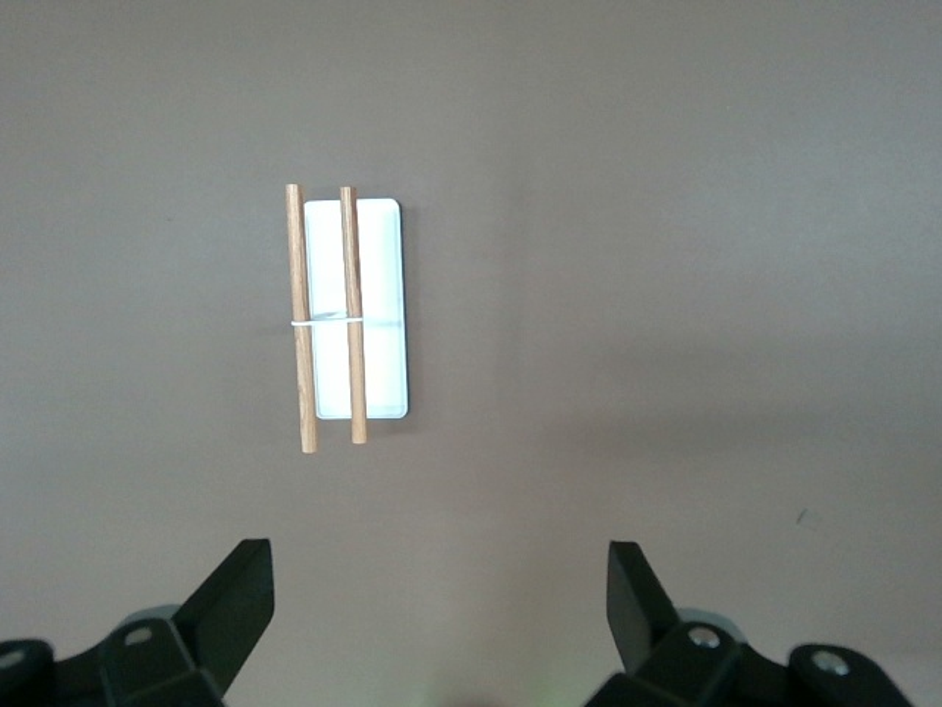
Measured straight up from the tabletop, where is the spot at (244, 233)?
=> 0.000 m
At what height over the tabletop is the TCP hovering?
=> 0.479 m
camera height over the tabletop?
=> 0.634 m
